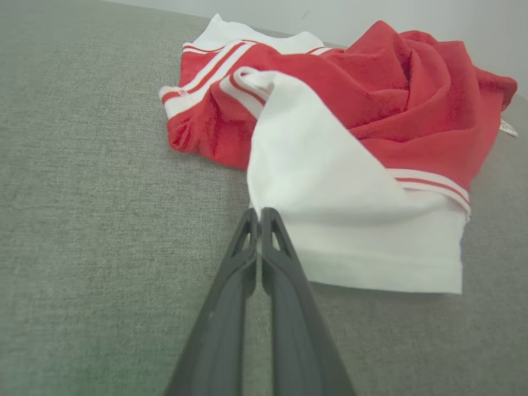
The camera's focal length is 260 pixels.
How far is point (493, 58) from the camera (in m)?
0.615
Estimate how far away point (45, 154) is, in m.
0.131
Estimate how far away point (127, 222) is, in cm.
12.3
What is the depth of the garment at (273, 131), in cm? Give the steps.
Actual size ≈ 19.3 cm
Edge pixels: (164, 104), (469, 182)
Apparent size = √((469 − 164)² + (182 − 104)²) = 315 px
Depth = focal length × actual size ÷ apparent size = 260 × 19.3 ÷ 315 = 15.9 cm
